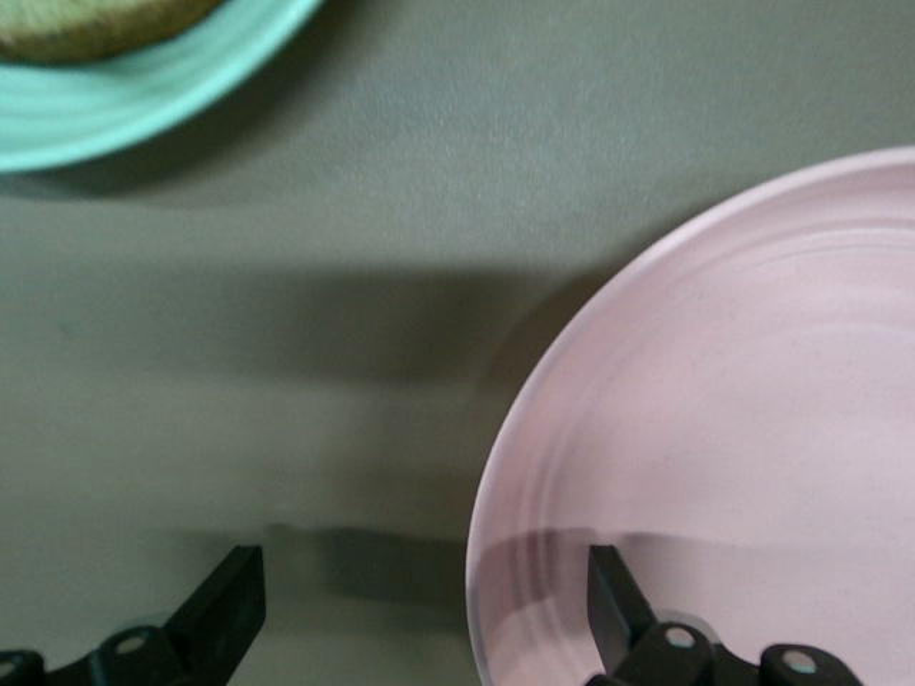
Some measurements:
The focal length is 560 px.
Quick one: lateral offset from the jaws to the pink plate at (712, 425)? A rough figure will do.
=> 3 in to the right
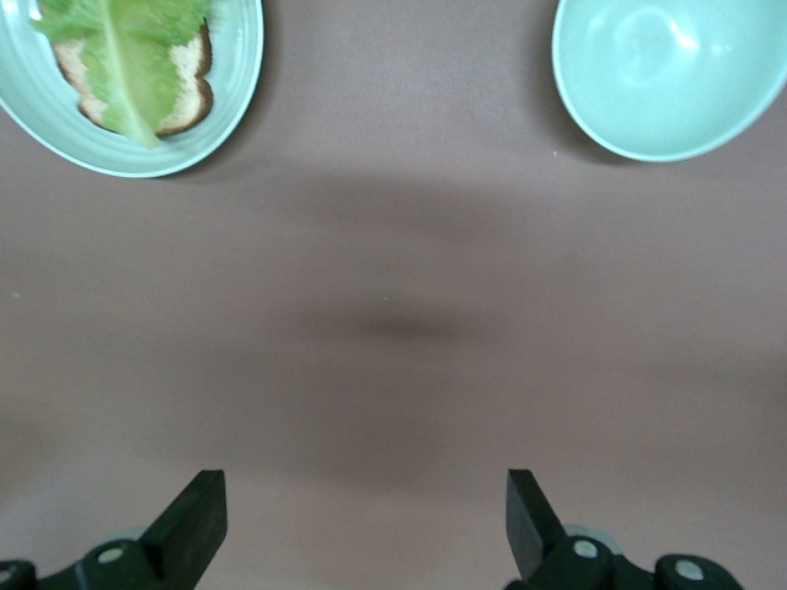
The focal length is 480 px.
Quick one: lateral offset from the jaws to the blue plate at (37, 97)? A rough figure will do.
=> 9 in to the left
